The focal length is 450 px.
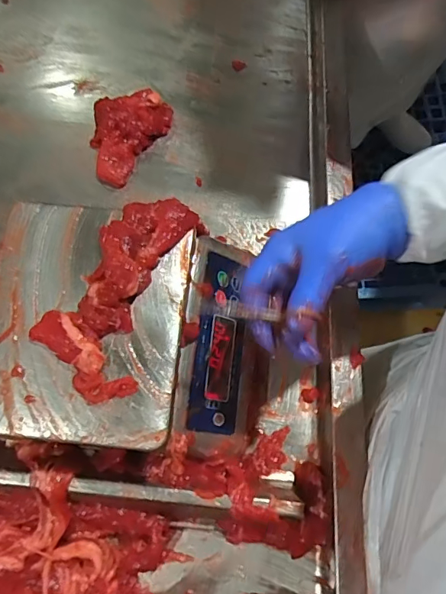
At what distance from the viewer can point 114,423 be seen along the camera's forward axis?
0.392 meters

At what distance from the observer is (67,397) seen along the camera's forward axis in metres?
0.398

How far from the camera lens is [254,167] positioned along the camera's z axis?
2.014 feet

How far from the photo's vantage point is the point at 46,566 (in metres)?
0.435

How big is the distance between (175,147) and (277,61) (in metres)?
0.209

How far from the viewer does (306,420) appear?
1.667ft

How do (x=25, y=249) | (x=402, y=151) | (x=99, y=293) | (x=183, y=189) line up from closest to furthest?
(x=99, y=293) → (x=25, y=249) → (x=183, y=189) → (x=402, y=151)

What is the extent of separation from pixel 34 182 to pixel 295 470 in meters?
0.497

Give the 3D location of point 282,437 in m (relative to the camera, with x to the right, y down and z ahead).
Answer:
(0.067, 0.156, 0.502)

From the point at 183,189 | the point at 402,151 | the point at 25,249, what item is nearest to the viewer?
the point at 25,249

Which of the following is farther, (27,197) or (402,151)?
(402,151)

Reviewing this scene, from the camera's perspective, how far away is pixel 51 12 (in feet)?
2.346

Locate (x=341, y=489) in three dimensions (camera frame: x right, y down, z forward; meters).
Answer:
(0.118, 0.190, 0.448)

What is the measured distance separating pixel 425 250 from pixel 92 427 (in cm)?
31.9

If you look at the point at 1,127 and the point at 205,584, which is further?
the point at 1,127

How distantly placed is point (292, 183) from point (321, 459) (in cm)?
34.8

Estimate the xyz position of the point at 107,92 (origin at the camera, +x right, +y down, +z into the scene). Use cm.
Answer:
(-16.8, -29.6, 65.5)

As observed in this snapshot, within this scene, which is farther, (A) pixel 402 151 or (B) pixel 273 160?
(A) pixel 402 151

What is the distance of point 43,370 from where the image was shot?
1.335 feet

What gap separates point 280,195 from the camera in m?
0.601

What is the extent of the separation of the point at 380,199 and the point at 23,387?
1.125 feet

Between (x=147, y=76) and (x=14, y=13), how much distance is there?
0.248 meters

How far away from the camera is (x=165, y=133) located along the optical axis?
622 millimetres
